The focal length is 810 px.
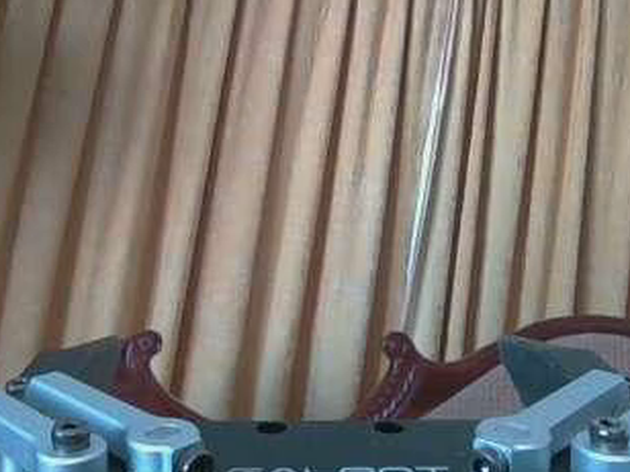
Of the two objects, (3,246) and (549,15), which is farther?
(549,15)

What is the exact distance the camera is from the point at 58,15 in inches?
90.29

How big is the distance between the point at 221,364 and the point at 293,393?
226 mm

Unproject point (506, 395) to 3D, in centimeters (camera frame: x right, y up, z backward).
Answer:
(41.8, -34.8, -183.9)

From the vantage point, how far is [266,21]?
7.816 ft

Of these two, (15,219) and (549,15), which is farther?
(549,15)

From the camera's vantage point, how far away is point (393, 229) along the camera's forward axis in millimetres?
2409

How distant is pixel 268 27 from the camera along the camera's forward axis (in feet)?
7.813

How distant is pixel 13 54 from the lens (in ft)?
7.446

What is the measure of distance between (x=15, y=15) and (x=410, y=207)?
4.247ft

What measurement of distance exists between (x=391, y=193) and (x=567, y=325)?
0.691m

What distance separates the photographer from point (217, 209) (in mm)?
2342

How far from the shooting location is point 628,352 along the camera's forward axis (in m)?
1.899

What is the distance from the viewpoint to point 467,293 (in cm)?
247.2

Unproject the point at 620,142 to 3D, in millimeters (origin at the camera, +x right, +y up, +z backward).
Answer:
(962, 301, -2581)

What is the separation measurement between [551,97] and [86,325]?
1.572m

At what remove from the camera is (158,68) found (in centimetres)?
233.6

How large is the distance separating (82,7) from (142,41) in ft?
0.667

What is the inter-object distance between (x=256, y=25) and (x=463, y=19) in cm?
64.4

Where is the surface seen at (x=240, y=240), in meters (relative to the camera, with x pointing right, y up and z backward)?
(-0.218, -0.009, -2.334)
